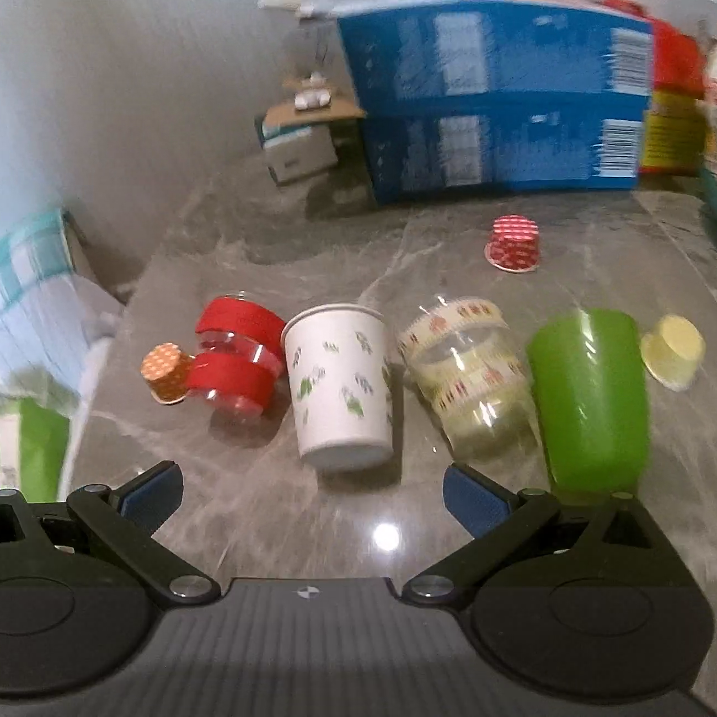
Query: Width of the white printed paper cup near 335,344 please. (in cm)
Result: about 5.6 centimetres
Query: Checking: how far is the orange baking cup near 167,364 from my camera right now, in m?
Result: about 0.310 metres
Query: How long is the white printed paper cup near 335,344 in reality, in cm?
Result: about 9.6 centimetres
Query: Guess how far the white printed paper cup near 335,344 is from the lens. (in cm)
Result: about 22.6 centimetres
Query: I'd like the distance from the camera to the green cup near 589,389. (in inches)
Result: about 6.7 inches
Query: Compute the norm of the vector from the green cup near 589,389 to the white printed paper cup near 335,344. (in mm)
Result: about 138 millimetres
